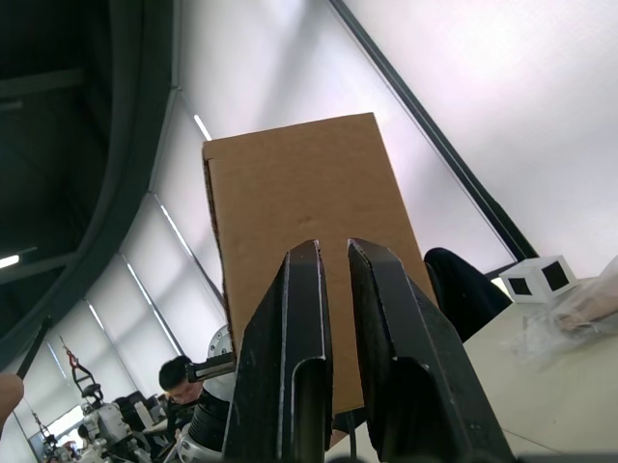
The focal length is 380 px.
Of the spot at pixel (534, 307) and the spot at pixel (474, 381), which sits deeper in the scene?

The spot at pixel (534, 307)

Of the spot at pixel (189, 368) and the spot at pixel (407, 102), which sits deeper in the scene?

The spot at pixel (407, 102)

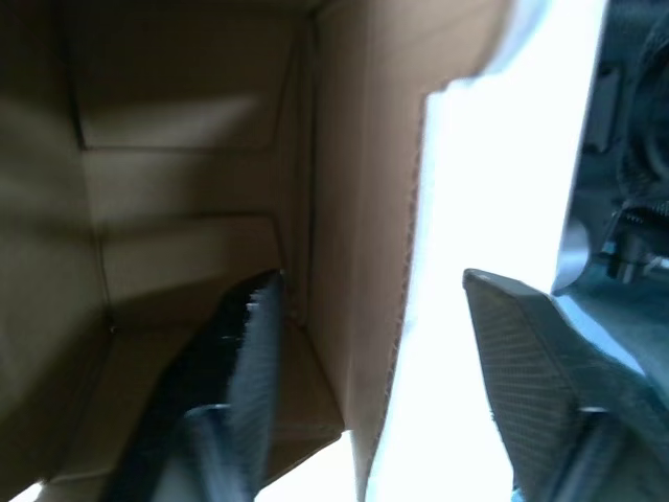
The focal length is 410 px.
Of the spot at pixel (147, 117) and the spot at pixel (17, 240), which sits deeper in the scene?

The spot at pixel (147, 117)

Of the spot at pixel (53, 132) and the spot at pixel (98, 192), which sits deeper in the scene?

The spot at pixel (98, 192)

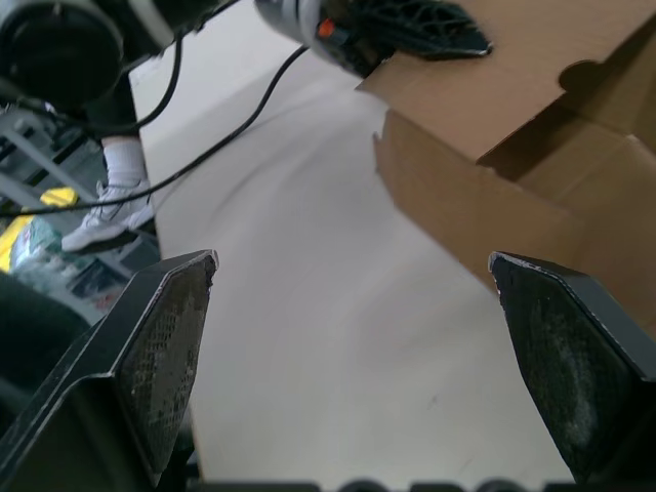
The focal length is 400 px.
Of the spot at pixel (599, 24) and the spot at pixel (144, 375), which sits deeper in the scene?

The spot at pixel (599, 24)

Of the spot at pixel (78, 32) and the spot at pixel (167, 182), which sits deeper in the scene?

The spot at pixel (167, 182)

